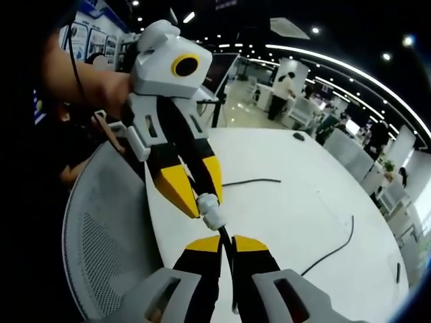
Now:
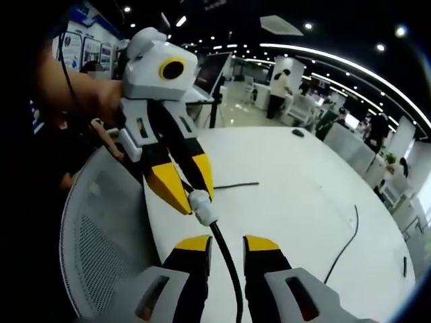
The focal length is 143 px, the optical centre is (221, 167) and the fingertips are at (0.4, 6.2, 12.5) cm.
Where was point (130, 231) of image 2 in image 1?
[131, 227]
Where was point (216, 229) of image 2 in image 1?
[224, 233]
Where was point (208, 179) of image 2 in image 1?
[217, 182]
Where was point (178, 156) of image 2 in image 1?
[187, 157]
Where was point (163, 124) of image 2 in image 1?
[173, 123]
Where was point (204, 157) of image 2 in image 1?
[214, 160]
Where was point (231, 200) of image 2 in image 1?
[232, 200]
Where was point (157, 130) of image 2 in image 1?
[167, 129]
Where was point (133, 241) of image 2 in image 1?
[134, 238]
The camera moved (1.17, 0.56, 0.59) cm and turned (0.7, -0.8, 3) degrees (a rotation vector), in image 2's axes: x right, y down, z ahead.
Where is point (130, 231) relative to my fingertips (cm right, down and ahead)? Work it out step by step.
Same point in image 1: (131, 227)
Lens distortion: too large to triangulate
Depth ≈ 23.6 cm
Right of the camera ≈ -19.4 cm
Down from the camera ≈ 13.5 cm
From the fingertips = (right, down, depth) − fingertips = (-19.4, 13.5, 23.6) − (0.4, 6.2, 12.5) = (-19.8, 7.3, 11.1) cm
Would closing now pinch that exact spot? no
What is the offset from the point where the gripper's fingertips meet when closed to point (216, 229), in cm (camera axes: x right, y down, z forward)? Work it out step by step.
Same point in image 1: (224, 233)
Lens distortion: too large to triangulate
Depth ≈ 11.2 cm
Right of the camera ≈ -0.5 cm
Down from the camera ≈ 5.2 cm
From the fingertips = (right, down, depth) − fingertips = (-0.5, 5.2, 11.2) − (0.4, 6.2, 12.5) = (-0.9, -1.0, -1.3) cm
Would closing now pinch that exact spot? maybe
